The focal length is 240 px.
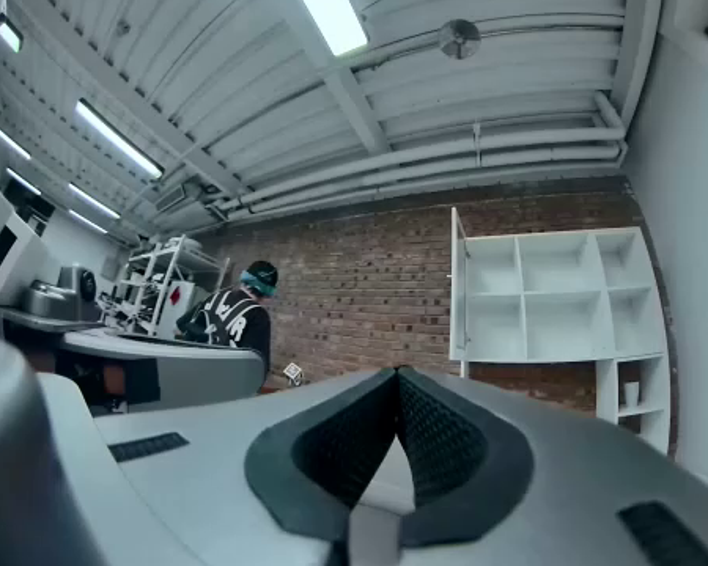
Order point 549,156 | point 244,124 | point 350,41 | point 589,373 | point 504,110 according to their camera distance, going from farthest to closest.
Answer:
point 244,124, point 504,110, point 549,156, point 589,373, point 350,41

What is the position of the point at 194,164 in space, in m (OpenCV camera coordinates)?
(-1.844, -1.244, 2.283)

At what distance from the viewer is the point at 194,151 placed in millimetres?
2226

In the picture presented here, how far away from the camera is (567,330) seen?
986 mm

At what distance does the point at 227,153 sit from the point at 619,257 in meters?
3.53

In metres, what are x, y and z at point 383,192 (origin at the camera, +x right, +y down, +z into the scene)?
(0.245, -0.805, 2.002)

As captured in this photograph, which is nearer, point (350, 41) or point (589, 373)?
point (350, 41)

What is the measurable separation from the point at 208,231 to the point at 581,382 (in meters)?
4.58

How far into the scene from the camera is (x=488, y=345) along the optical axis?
1.19m

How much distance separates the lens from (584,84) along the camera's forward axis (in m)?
0.79

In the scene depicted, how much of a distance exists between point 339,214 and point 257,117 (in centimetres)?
118.9

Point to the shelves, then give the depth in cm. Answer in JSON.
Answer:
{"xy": [559, 297], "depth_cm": 94.1}

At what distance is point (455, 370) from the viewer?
1.31 metres

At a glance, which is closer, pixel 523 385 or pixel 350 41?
pixel 350 41

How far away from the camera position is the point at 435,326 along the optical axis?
1458 millimetres

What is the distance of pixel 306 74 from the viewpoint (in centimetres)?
135.3

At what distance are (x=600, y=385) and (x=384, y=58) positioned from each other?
7.661ft

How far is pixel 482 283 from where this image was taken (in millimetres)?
1304

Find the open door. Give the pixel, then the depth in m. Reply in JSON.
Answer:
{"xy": [458, 286], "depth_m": 0.908}
